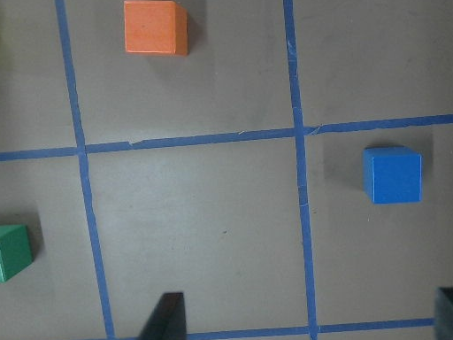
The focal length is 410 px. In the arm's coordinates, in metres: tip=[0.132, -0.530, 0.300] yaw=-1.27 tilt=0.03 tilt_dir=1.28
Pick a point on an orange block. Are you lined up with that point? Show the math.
Orange block: pixel (154, 24)
Where the gripper would land: (295, 176)
Gap right in the picture ≈ -0.132 m
Gap up in the picture ≈ 0.159 m
Picture right, in the arm's axes = (cos(yaw), sin(yaw)) = (cos(-1.27), sin(-1.27)) = (0.296, -0.955)
Picture up, in the arm's axes = (-sin(yaw), cos(yaw)) = (0.955, 0.296)
Move = gap right × picture right + gap up × picture up = -0.132 × (0.296, -0.955) + 0.159 × (0.955, 0.296) = (0.113, 0.173) m
Goal = tip + move = (0.132, -0.530) + (0.113, 0.173) = (0.245, -0.357) m
Distance to move = √(0.113² + 0.173²) = 0.207 m
Lined up (within 0.02 m)? 0.207 ≥ 0.02, so no
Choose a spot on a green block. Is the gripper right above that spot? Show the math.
Green block: pixel (11, 243)
Where the gripper would land: (295, 176)
Gap right in the picture ≈ -0.317 m
Gap up in the picture ≈ -0.064 m
Picture right, in the arm's axes = (cos(yaw), sin(yaw)) = (cos(-1.27), sin(-1.27)) = (0.296, -0.955)
Picture up, in the arm's axes = (-sin(yaw), cos(yaw)) = (0.955, 0.296)
Move = gap right × picture right + gap up × picture up = -0.317 × (0.296, -0.955) + (-0.064) × (0.955, 0.296) = (-0.155, 0.284) m
Goal = tip + move = (0.132, -0.530) + (-0.155, 0.284) = (-0.023, -0.246) m
Distance to move = √((-0.155)² + 0.284²) = 0.324 m
Lined up (within 0.02 m)? 0.324 ≥ 0.02, so no
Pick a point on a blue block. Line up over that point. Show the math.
Blue block: pixel (392, 168)
Where the gripper would land: (295, 176)
Gap right in the picture ≈ 0.096 m
Gap up in the picture ≈ 0.014 m
Picture right, in the arm's axes = (cos(yaw), sin(yaw)) = (cos(-1.27), sin(-1.27)) = (0.296, -0.955)
Picture up, in the arm's axes = (-sin(yaw), cos(yaw)) = (0.955, 0.296)
Move = gap right × picture right + gap up × picture up = 0.096 × (0.296, -0.955) + 0.014 × (0.955, 0.296) = (0.042, -0.088) m
Goal = tip + move = (0.132, -0.530) + (0.042, -0.088) = (0.174, -0.618) m
Distance to move = √(0.042² + (-0.088)²) = 0.098 m
Lined up before moving (within 0.02 m)? 0.098 ≥ 0.02, so no
